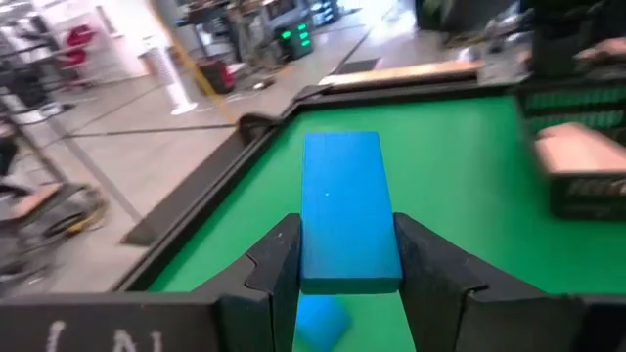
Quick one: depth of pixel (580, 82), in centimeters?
29.7 cm.
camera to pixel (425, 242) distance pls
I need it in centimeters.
8.2 cm.
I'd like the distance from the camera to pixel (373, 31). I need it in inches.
177.4 in.
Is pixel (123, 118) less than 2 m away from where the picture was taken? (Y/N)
N.
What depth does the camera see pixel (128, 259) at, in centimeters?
183.1 cm.
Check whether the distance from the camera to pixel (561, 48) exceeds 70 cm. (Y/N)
N.
